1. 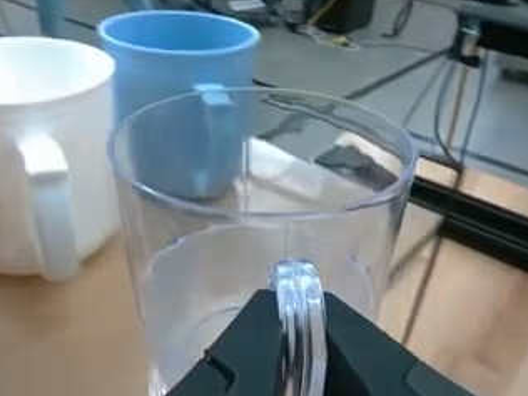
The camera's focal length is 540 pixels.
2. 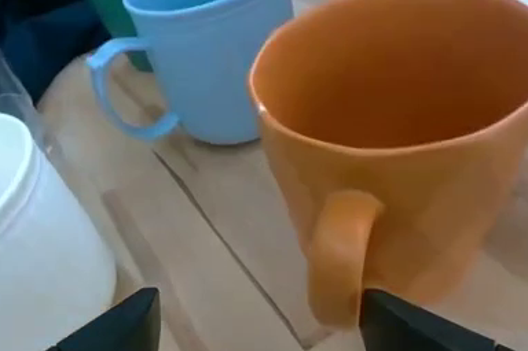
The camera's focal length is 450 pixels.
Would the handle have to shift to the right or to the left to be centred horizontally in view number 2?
left
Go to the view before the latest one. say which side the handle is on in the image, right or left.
left
